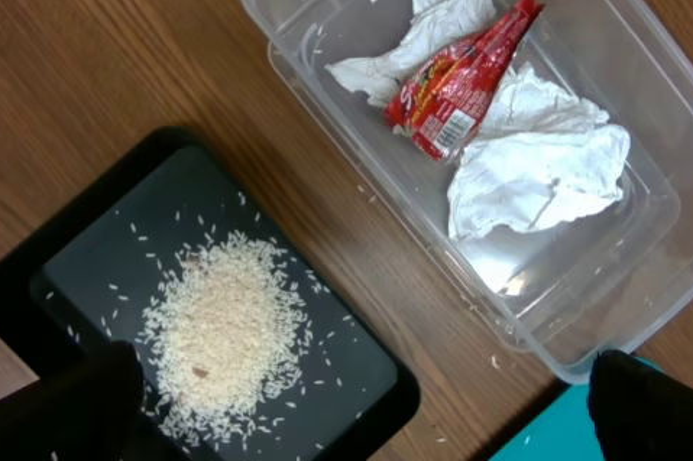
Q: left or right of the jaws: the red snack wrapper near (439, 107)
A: right
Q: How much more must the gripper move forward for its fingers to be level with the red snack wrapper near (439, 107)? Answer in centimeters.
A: ~27.3 centimeters
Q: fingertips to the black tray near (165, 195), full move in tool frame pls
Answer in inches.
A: left by 5.9 inches; down by 3.0 inches; forward by 9.7 inches
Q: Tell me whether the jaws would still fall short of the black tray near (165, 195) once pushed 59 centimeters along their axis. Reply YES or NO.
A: NO
